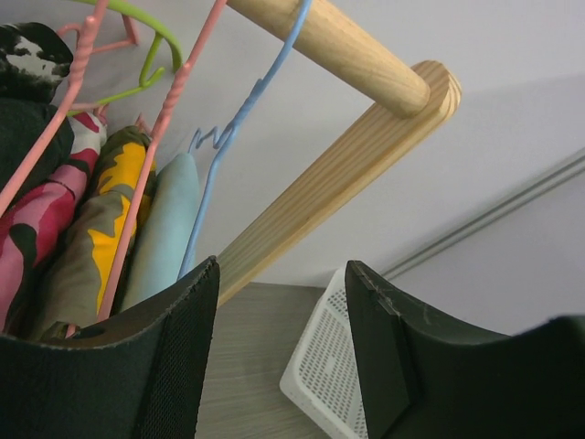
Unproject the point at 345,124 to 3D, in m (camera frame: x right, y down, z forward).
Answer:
(0.069, -0.129, 0.481)

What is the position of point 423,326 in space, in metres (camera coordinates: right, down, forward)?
(0.028, 0.023, 0.077)

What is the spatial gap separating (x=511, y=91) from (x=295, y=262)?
50.9 centimetres

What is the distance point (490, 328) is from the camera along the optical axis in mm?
769

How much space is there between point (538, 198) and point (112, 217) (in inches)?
31.42

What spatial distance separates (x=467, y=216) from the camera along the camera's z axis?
0.804m

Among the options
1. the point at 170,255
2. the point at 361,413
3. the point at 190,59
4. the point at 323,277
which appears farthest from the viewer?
the point at 323,277

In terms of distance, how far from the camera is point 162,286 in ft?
0.894

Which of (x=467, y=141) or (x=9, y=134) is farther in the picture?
(x=467, y=141)

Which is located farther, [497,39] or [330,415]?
[330,415]

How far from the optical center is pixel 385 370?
0.092 meters

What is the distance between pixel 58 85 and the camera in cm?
27.0

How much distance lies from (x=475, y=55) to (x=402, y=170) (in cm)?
21.0

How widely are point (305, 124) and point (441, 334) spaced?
42.0 cm

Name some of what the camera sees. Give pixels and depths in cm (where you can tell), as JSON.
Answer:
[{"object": "thin light-blue hanger", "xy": [251, 96]}, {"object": "trousers", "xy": [170, 229], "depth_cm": 31.7}]

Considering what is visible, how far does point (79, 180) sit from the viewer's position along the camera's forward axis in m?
0.298

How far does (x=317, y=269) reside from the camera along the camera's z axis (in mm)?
867

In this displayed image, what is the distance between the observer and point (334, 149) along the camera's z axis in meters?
0.293
